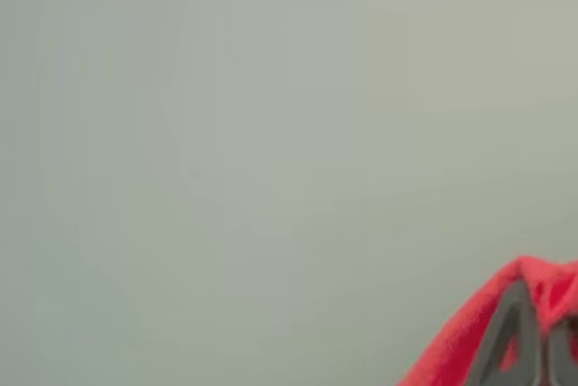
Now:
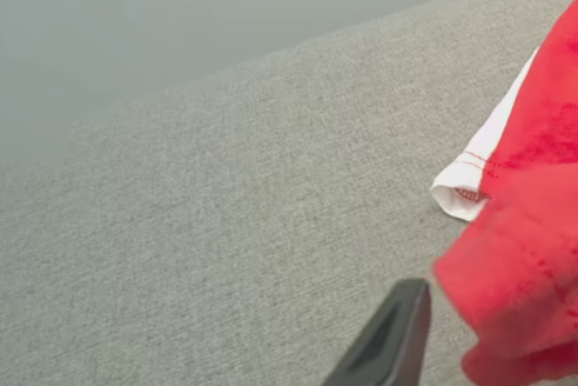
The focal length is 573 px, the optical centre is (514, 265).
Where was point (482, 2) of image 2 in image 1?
out of view
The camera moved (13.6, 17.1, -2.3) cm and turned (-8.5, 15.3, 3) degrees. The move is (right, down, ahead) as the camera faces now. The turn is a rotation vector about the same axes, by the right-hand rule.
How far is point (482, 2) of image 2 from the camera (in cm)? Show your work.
Match in image 1: out of view, so can't triangulate
Estimated depth ~ 35.4 cm
